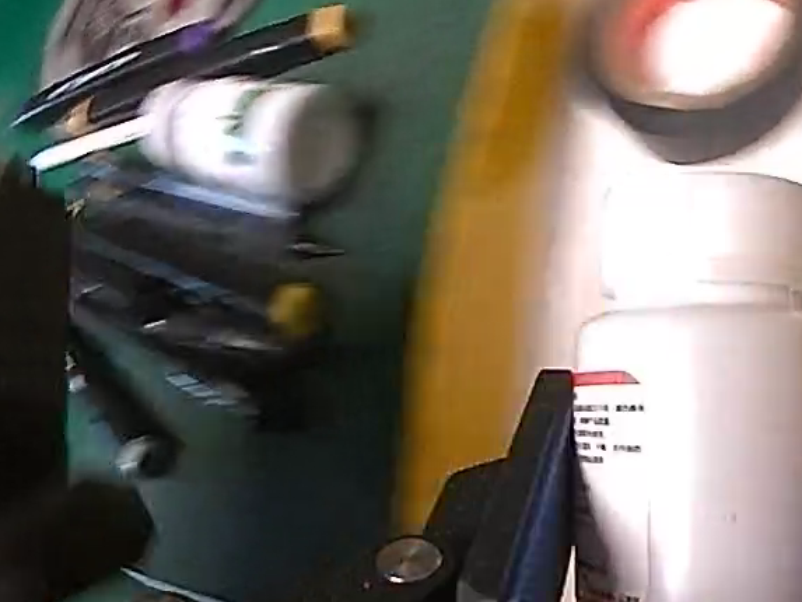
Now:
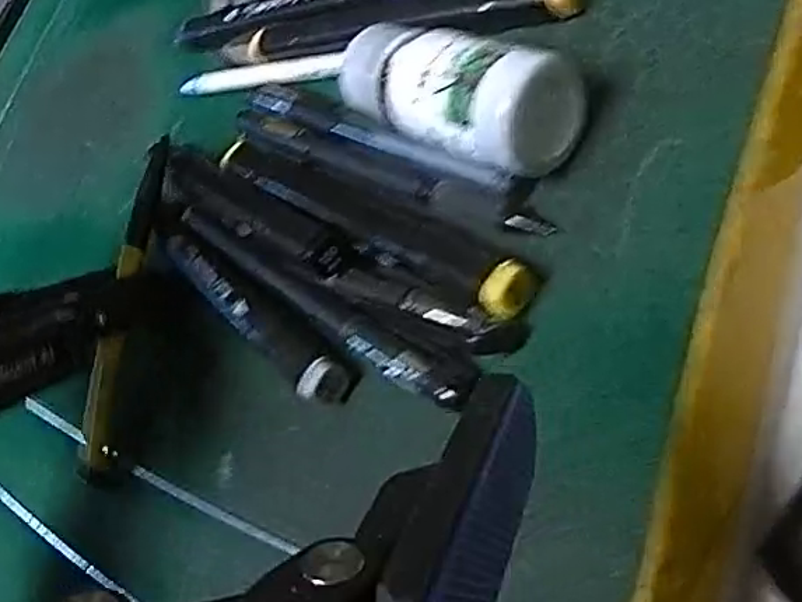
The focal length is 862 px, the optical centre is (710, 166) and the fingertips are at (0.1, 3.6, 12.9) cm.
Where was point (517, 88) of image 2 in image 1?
[287, 124]
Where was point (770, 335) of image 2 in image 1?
[509, 315]
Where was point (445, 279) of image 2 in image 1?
[244, 309]
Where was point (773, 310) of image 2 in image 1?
[509, 290]
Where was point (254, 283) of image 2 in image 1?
[81, 338]
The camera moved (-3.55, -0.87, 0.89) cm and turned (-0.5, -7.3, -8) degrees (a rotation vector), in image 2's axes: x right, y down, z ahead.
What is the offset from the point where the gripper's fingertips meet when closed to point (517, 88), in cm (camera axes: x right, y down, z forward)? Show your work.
Match in image 1: (287, 124)
Lens distortion: too large to triangulate
Estimated depth ≈ 21.7 cm
Right of the camera = (x - centre x) * depth / focal length = (517 - 710) * 21.7 / 862 = -4.9 cm
Down from the camera = (y - centre y) * depth / focal length = (88 - 166) * 21.7 / 862 = -2.0 cm
Offset = (right, down, depth) - fingertips = (-4.9, -2.0, 21.7) - (0.1, 3.6, 12.9) = (-5.0, -5.6, 8.8) cm
Would closing now pinch that exact spot? no
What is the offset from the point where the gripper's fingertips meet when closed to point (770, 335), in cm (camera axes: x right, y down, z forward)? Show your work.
Match in image 1: (509, 315)
Lens distortion: small
Without the rotation = (509, 315) rotated by (0.5, 7.3, 8) degrees = (604, 283)
Disparity in x = 604 - 770 = -166 px
Pixels from centre = 604 - 710 = -106 px
Depth = (focal length * move right - pixels from centre * move ahead) / disparity = (862 * (-3.55) - (-106) * 0.89) / (-166) = (-3060.1 - (-94.34)) / (-166) = -2965.76 / (-166) = 17.9 cm
Right of the camera = (x - centre x) * depth / focal length = (770 - 710) * 17.9 / 862 = 1.2 cm
Down from the camera = (y - centre y) * depth / focal length = (335 - 166) * 17.9 / 862 = 3.5 cm
Offset = (right, down, depth) - fingertips = (1.2, 3.5, 17.9) - (0.1, 3.6, 12.9) = (1.1, -0.1, 5.0) cm
Would closing now pinch that exact spot? no
